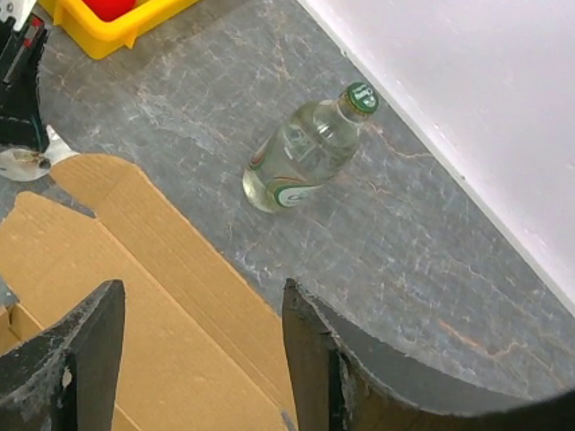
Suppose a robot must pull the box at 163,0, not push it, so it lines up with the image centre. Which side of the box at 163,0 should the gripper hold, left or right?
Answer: right
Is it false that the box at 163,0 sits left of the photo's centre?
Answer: no
